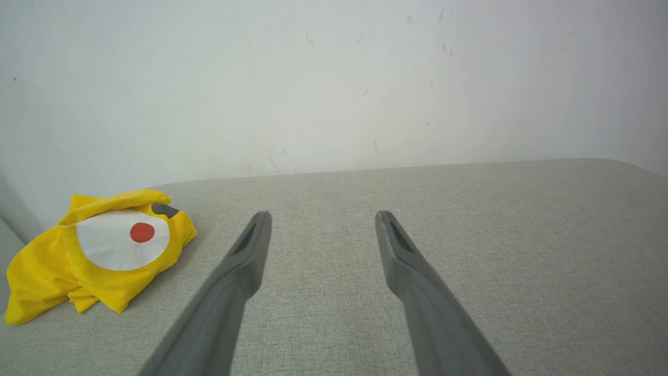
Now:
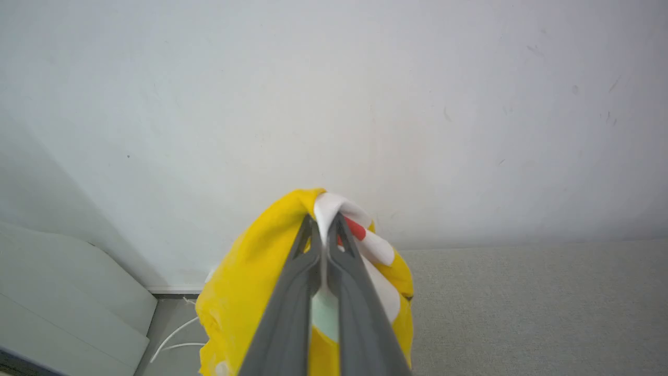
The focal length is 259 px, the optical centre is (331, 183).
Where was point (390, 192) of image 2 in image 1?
[272, 119]
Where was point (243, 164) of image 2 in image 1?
[128, 89]
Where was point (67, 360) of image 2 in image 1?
out of view
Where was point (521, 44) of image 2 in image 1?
out of view
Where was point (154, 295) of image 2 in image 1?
hidden
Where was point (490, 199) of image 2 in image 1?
[361, 125]
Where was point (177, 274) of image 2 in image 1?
hidden
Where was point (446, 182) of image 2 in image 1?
[320, 107]
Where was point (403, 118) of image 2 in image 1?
[270, 40]
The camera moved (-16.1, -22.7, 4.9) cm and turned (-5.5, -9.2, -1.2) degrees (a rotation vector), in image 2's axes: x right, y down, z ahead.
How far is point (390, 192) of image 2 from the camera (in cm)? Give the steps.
In image 1: (272, 119)
Lens distortion: small
With the camera's turn undone = (272, 119) rotated by (5.5, 9.2, 1.2) degrees = (315, 93)
Disparity in y = 93 - 192 = -99 px
Pixels from centre = 93 - 183 = -90 px
Depth = (focal length * move down - pixels from centre * move ahead) / disparity = (259 * (-22.7) - (-90) * 4.9) / (-99) = (-5879.3 - (-441)) / (-99) = -5438.3 / (-99) = 54.9 cm
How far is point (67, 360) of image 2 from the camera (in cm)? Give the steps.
In image 1: out of view, so can't triangulate
Estimated depth ≈ 55.6 cm
